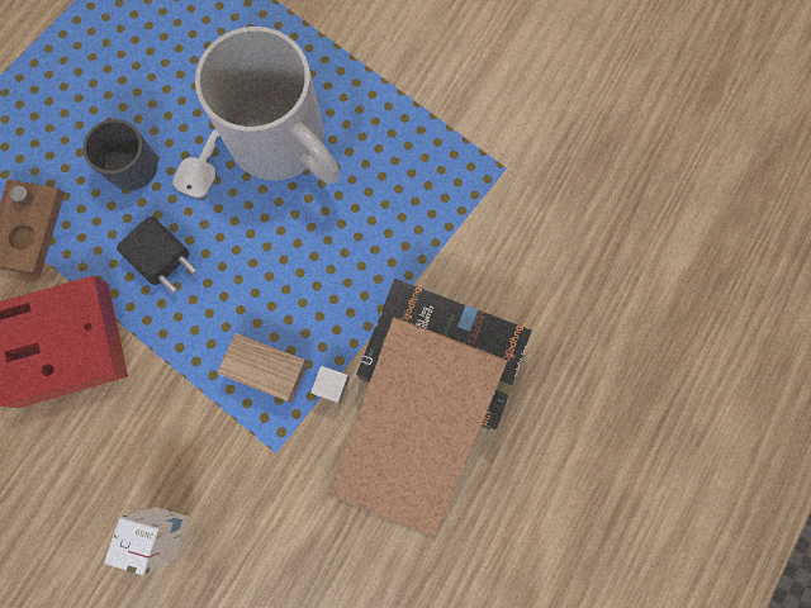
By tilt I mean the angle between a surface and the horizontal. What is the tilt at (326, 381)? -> 0°
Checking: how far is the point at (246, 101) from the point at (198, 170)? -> 0.064 m
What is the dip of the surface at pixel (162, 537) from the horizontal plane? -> 90°
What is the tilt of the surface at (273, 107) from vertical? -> 90°
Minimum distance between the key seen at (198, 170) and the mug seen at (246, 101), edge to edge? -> 0.004 m
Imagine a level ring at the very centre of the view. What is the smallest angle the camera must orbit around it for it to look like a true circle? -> 11°
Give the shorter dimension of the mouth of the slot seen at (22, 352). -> 0.008 m
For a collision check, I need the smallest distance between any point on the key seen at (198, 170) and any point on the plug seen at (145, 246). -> 0.027 m
